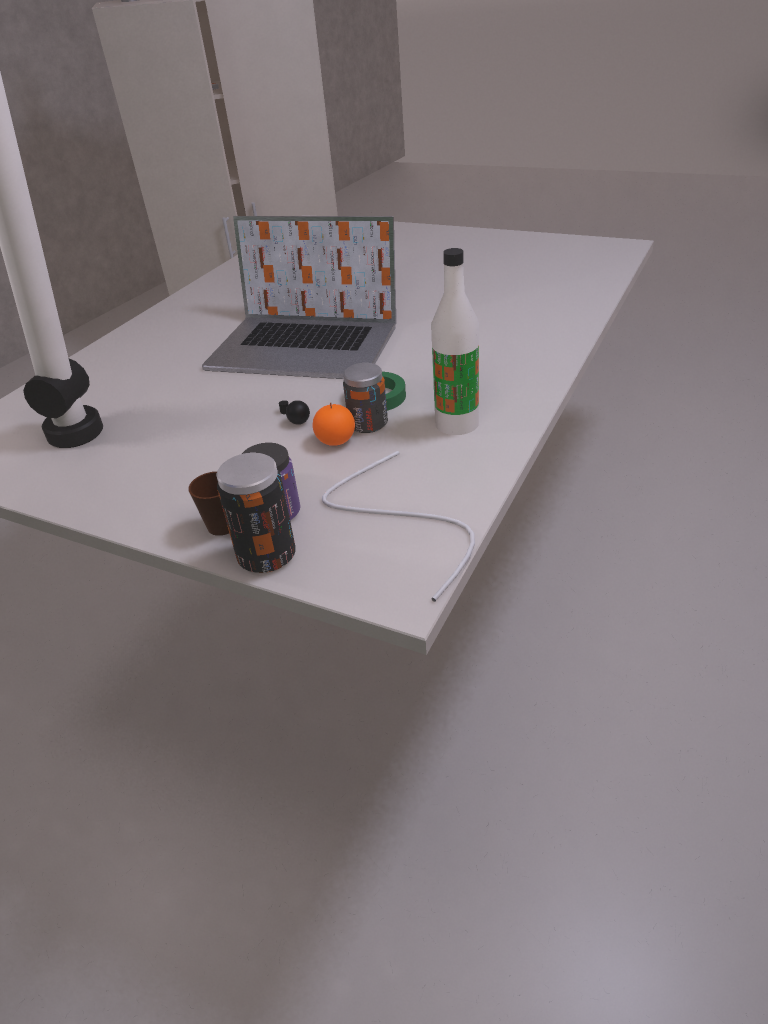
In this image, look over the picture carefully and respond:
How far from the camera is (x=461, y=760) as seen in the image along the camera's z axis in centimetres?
157.2

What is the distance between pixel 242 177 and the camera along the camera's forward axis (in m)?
2.457

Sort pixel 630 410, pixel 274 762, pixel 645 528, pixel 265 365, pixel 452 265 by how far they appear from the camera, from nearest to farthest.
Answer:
1. pixel 452 265
2. pixel 265 365
3. pixel 274 762
4. pixel 645 528
5. pixel 630 410

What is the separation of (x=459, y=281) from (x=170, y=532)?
58.0 cm

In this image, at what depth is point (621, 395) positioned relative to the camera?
2.674 metres

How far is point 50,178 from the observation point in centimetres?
324.1

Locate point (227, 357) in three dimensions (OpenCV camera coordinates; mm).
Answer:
(-326, -322, 1542)

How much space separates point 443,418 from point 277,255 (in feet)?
2.056

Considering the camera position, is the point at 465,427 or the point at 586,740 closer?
the point at 465,427

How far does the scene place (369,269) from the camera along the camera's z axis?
5.135ft

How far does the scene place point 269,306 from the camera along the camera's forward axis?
1667mm

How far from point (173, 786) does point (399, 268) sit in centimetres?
134.1

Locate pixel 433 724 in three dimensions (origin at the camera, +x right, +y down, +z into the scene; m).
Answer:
(0.110, 0.474, 1.648)

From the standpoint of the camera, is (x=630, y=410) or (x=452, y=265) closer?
(x=452, y=265)

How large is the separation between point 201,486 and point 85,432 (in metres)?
0.366

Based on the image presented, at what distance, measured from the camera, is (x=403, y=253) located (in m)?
1.974

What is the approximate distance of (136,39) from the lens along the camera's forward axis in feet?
6.976
